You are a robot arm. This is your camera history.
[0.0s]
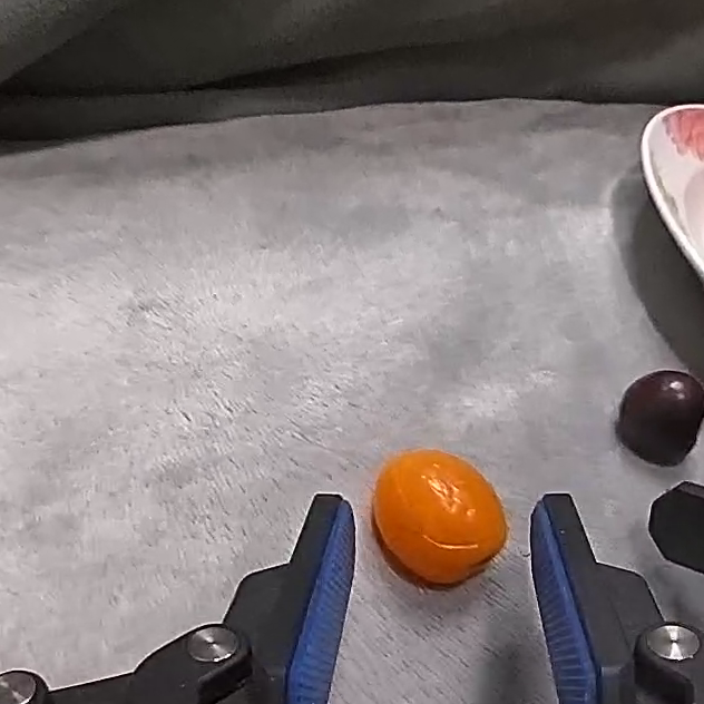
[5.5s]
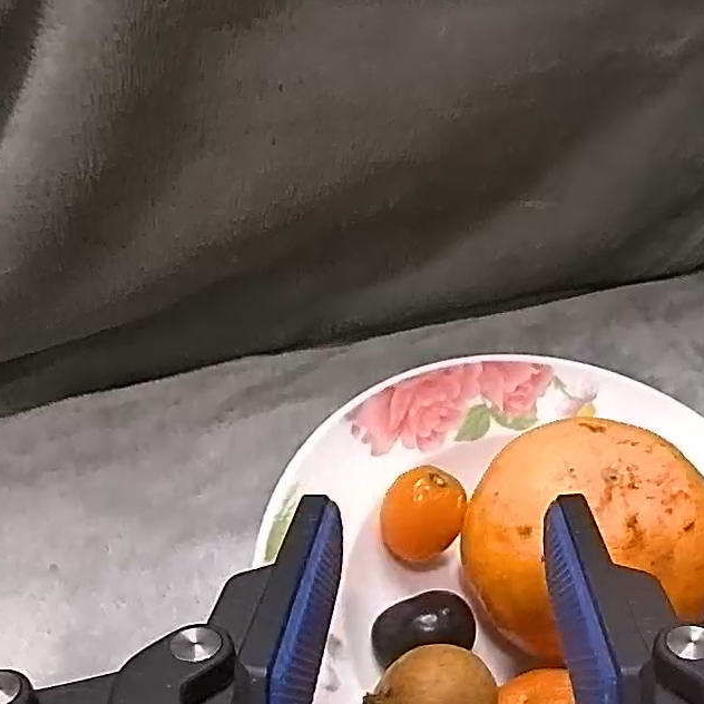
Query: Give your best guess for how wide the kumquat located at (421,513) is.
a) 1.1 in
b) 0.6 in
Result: a) 1.1 in
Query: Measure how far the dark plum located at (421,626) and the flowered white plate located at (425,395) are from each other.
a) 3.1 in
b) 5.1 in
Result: a) 3.1 in
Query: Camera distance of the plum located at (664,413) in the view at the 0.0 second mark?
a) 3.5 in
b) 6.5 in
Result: b) 6.5 in
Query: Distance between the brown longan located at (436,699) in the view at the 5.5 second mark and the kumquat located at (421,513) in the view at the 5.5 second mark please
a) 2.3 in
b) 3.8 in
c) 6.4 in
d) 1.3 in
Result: a) 2.3 in
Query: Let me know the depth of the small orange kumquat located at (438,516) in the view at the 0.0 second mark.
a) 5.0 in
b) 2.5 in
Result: a) 5.0 in
